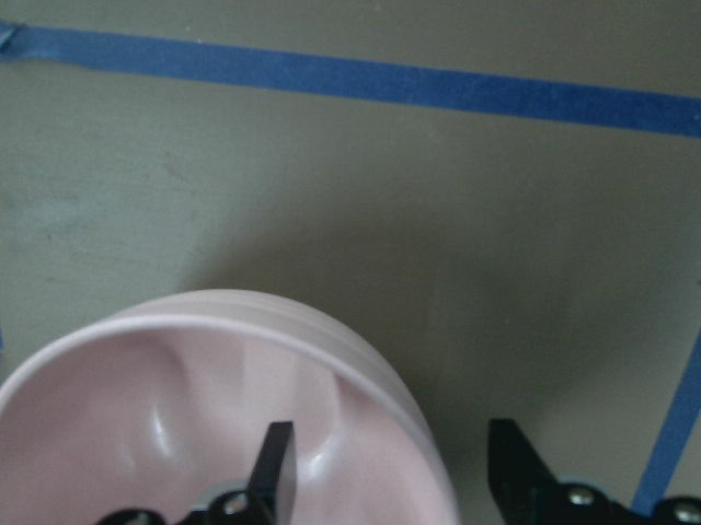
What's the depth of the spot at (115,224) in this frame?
6.2 inches
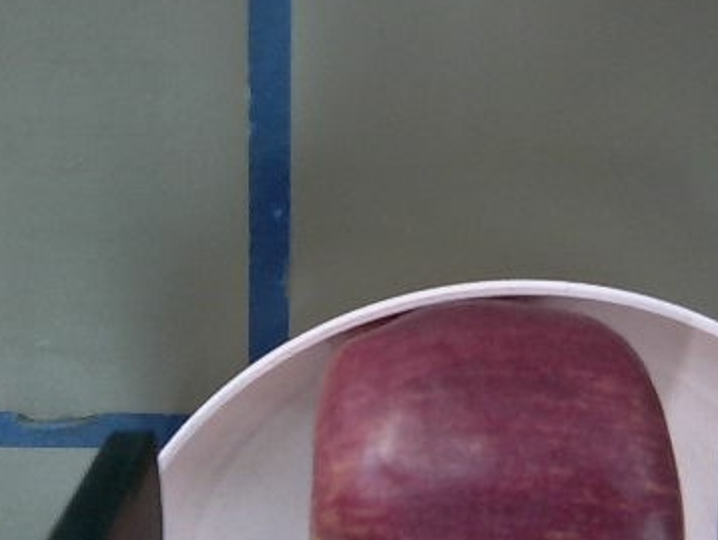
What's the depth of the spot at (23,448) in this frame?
9.5 inches
